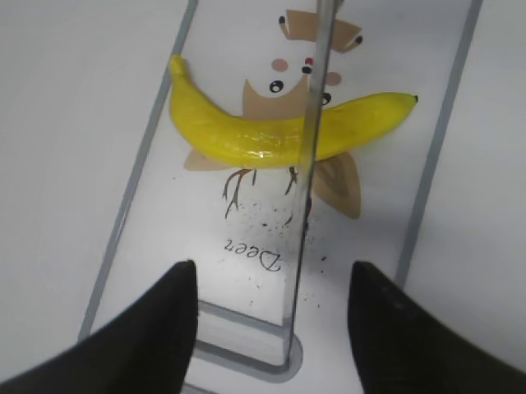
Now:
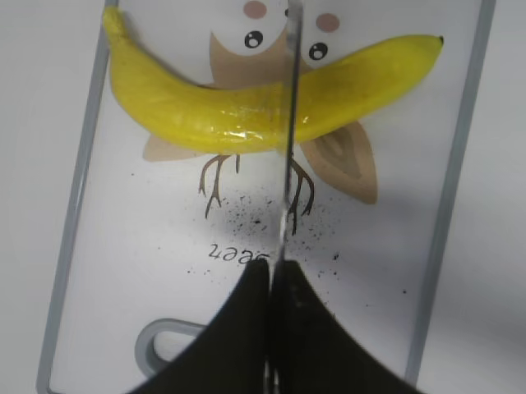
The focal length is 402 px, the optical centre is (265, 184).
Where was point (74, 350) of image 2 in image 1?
[110, 313]
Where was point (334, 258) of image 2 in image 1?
[322, 259]
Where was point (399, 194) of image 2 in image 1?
[378, 213]
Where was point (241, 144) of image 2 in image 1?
[258, 161]
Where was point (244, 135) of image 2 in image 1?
[261, 154]
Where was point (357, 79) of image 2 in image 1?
[348, 120]
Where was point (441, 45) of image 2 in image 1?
[416, 101]
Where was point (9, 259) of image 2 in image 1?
[71, 235]
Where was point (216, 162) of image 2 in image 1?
[238, 175]
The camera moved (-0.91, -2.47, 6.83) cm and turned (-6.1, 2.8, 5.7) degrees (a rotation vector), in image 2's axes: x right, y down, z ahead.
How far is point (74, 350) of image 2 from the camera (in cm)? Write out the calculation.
In image 1: (110, 313)
Lens distortion: small
Corrected for the turn = (110, 313) rotated by (6.1, -2.8, -5.7) degrees = (104, 285)
Parallax in y = 285 − 350 = -65 px
Pixels from centre = 285 − 184 = 101 px
Depth = (focal length × move down − pixels from centre × move ahead) / parallax = (402 × (-2.47) − 101 × 6.83) / (-65) = (-992.94 − 689.83) / (-65) = -1682.77 / (-65) = 25.9 cm
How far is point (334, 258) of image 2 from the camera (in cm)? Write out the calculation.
In image 1: (322, 259)
Lens distortion: small
Corrected for the turn = (322, 259) rotated by (6.1, -2.8, -5.7) degrees = (306, 210)
Parallax in y = 210 − 258 = -48 px
Pixels from centre = 210 − 184 = 26 px
Depth = (focal length × move down − pixels from centre × move ahead) / parallax = (402 × (-2.47) − 26 × 6.83) / (-48) = (-992.94 − 177.58) / (-48) = -1170.52 / (-48) = 24.4 cm
